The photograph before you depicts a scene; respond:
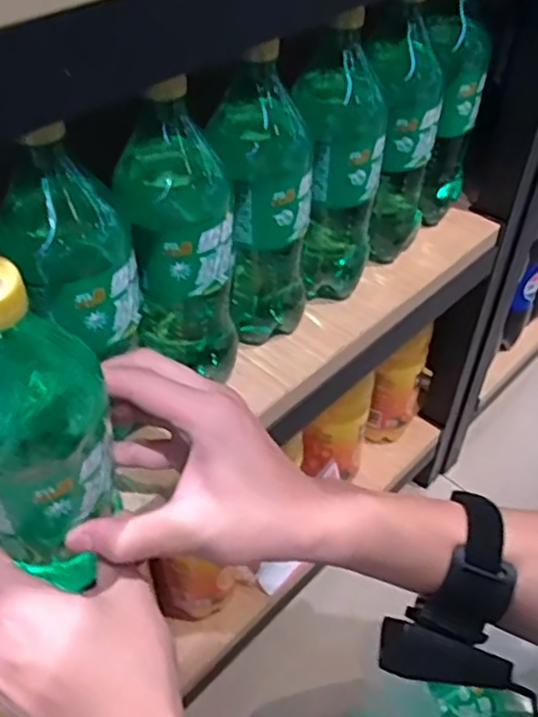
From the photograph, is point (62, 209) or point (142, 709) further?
point (62, 209)

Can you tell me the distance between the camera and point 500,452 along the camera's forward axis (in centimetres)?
124.9

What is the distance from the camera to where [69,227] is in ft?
1.30

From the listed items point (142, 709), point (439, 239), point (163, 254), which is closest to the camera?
point (142, 709)

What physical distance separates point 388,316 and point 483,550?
0.953 ft

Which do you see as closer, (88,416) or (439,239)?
(88,416)

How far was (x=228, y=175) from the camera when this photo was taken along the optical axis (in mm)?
455

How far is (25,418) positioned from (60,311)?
0.11 meters

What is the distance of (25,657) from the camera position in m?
0.30

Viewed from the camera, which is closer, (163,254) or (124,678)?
(124,678)

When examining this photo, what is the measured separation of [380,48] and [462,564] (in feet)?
1.41

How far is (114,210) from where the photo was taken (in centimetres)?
41.6

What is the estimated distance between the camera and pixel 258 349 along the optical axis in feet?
1.90

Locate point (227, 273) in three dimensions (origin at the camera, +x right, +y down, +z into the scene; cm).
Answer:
(-2.9, -6.0, 47.3)

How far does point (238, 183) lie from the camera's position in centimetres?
46.4

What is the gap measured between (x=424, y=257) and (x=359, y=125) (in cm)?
19.1

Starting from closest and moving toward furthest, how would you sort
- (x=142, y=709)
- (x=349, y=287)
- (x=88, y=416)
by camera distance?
(x=142, y=709) → (x=88, y=416) → (x=349, y=287)

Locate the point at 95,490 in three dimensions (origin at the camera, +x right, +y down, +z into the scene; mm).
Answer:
(-87, 67, 338)

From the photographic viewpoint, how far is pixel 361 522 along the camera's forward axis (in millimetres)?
367

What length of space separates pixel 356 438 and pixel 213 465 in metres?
0.46

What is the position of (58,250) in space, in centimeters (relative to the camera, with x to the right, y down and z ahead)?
(-12.4, -6.4, 39.4)

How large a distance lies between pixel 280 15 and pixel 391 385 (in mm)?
575

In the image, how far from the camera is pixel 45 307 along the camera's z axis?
395mm
